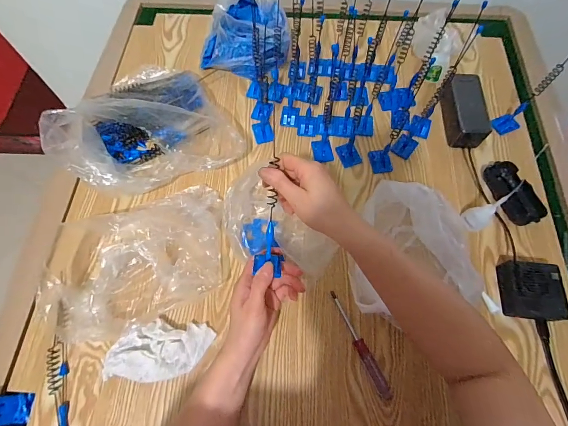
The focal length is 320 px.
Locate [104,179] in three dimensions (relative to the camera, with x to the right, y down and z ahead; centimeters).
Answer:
(-26.2, -4.9, 46.9)

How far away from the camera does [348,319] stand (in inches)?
18.44

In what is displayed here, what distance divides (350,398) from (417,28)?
2.334 ft

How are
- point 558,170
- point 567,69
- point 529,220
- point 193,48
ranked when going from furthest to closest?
point 567,69 > point 193,48 > point 558,170 > point 529,220

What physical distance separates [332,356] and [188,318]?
21.4 centimetres

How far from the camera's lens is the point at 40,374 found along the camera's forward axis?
0.440 m

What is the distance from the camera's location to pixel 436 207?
0.477m

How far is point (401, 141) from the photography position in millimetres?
570

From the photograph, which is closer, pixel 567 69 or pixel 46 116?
pixel 46 116

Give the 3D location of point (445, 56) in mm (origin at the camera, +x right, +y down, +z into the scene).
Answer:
(292, -284, 579)

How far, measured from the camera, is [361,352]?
0.445 meters

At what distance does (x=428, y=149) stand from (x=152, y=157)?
0.494 meters

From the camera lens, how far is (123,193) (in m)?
0.545

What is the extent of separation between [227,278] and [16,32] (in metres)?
1.016

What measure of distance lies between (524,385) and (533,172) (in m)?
0.390

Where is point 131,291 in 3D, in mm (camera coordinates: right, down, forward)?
(-226, 117, 476)

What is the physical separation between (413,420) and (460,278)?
19.9cm

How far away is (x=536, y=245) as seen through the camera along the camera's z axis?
1.679 feet

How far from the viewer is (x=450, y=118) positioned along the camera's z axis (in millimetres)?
582

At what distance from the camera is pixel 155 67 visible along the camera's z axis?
639 mm

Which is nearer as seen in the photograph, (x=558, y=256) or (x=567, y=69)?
(x=558, y=256)

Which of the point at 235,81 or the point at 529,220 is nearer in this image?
the point at 529,220

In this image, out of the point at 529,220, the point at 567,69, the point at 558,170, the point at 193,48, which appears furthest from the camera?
the point at 567,69
